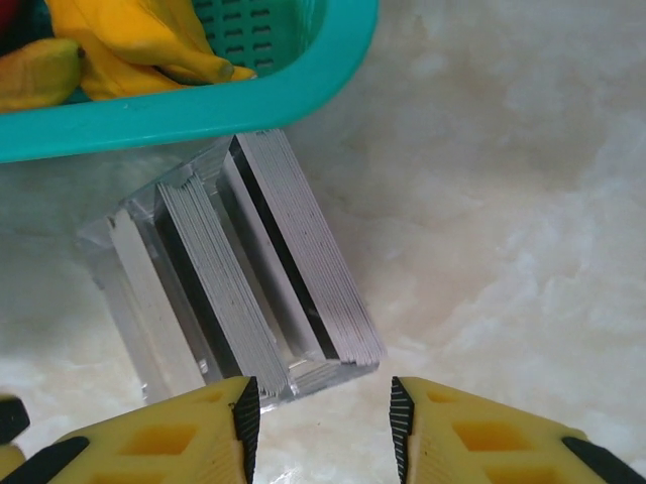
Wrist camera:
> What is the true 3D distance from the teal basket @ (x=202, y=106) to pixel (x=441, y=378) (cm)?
16.8 centimeters.
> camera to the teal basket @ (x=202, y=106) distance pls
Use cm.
10.7 centimeters.
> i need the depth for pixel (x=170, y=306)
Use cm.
15.7 centimeters.
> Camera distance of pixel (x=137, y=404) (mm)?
216 millimeters.
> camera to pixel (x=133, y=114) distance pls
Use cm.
10.9 centimeters.
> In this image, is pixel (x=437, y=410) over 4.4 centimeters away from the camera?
Yes.
